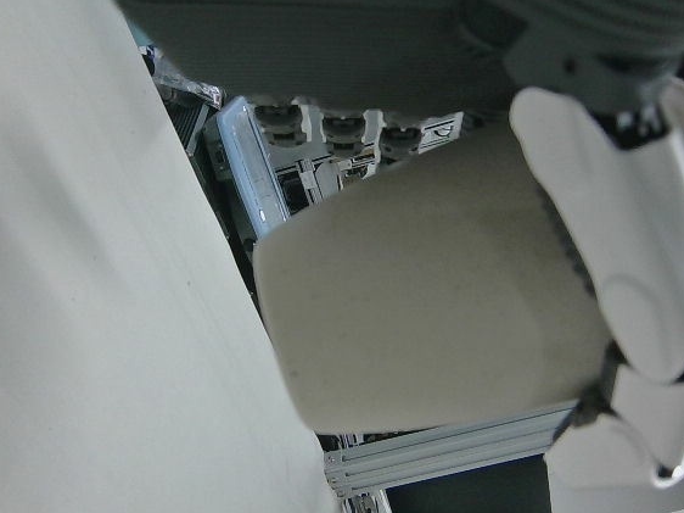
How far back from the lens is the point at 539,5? Around 0.062m.
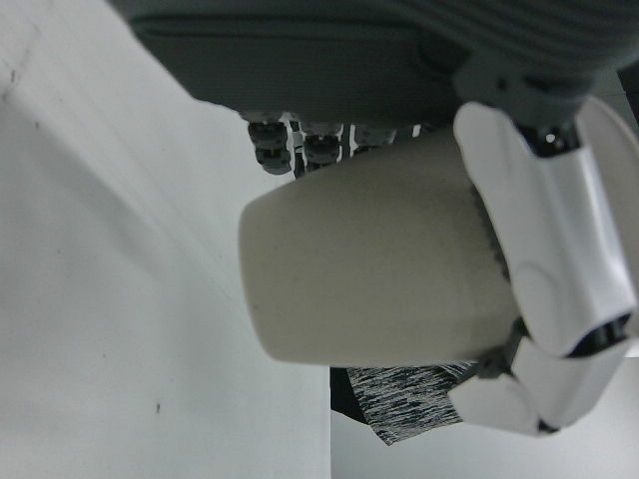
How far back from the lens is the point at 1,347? Around 0.214m.
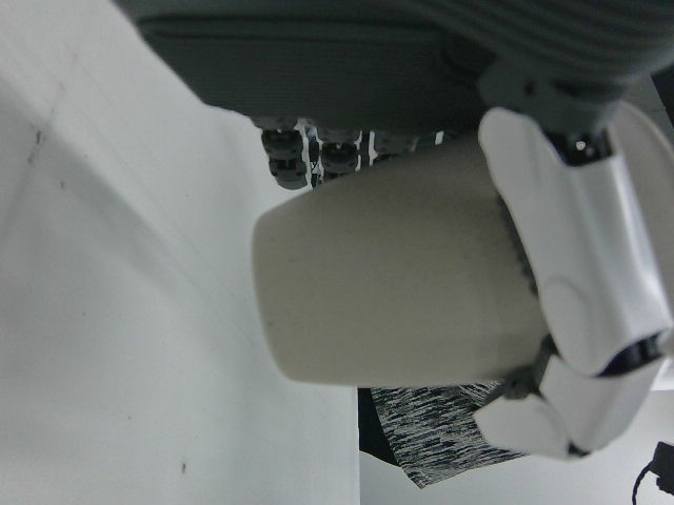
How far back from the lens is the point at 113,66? Around 0.307m.
